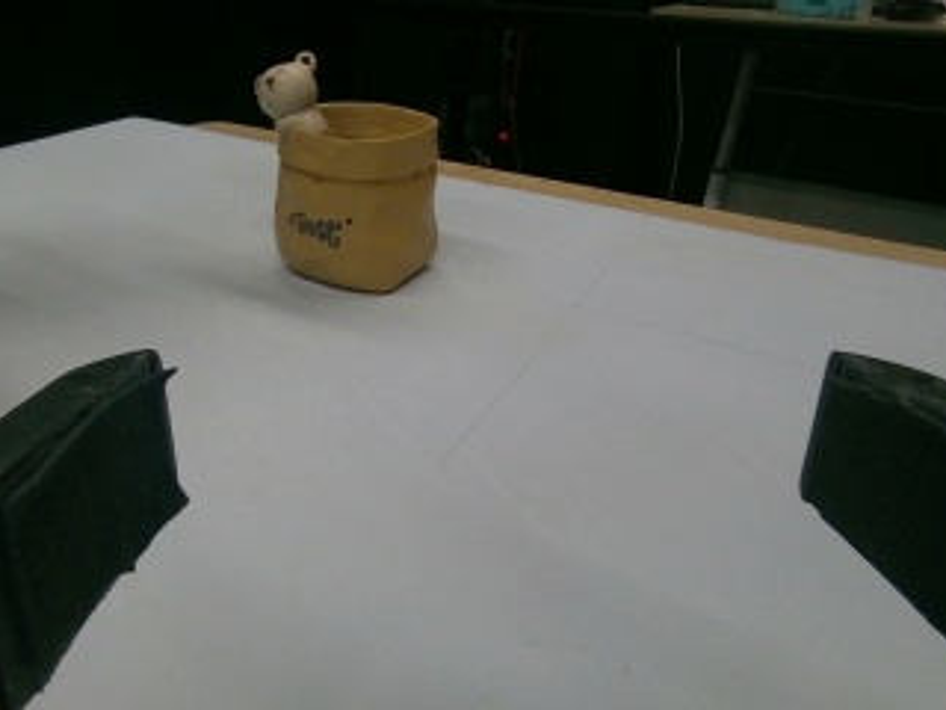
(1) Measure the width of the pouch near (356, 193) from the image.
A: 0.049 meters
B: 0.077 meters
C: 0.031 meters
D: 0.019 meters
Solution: B
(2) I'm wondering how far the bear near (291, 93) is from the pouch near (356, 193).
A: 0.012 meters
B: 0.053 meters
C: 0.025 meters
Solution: B
